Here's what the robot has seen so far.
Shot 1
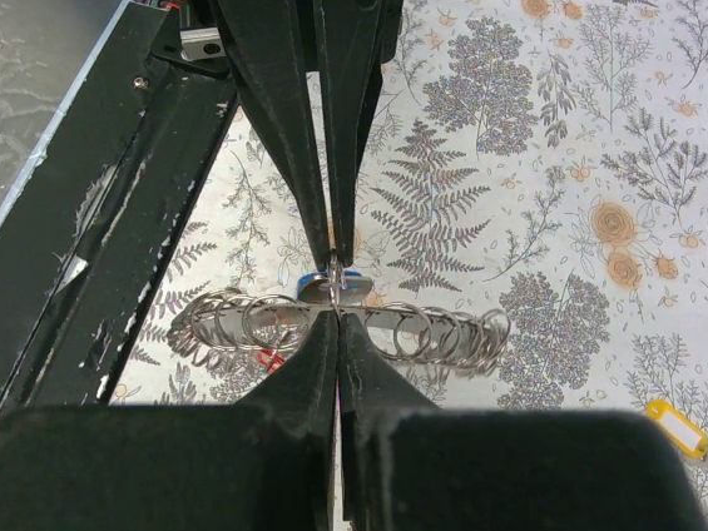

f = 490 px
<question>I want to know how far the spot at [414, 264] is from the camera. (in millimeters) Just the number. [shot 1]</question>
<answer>387</answer>
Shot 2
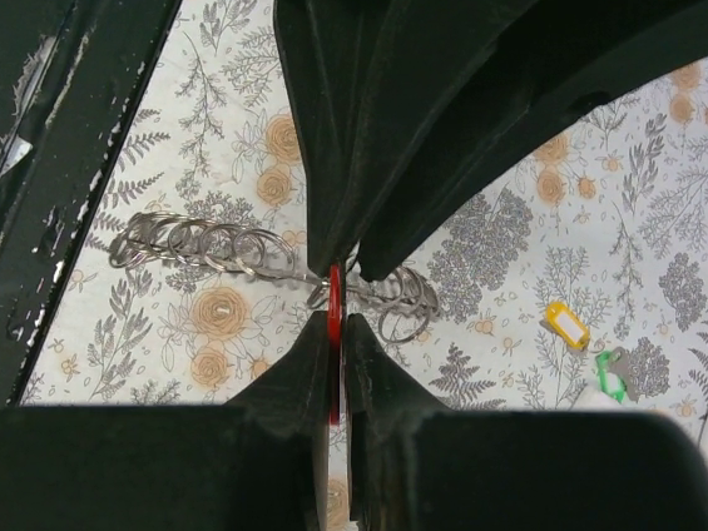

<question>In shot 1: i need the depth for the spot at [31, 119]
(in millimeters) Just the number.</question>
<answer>386</answer>
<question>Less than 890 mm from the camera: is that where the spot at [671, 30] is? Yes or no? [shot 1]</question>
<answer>yes</answer>
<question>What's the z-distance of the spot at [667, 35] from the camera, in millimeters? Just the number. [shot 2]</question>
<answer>79</answer>
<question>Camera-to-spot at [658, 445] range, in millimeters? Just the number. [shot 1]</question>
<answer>34</answer>
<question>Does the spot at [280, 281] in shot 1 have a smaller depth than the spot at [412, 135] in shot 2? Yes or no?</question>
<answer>no</answer>
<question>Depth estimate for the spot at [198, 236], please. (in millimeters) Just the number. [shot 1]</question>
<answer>374</answer>
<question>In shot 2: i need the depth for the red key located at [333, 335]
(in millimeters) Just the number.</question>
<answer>123</answer>
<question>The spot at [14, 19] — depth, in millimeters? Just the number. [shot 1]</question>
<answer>415</answer>
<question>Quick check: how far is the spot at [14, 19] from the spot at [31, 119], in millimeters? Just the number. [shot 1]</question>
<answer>107</answer>
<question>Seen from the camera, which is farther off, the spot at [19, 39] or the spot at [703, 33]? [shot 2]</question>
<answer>spot at [19, 39]</answer>
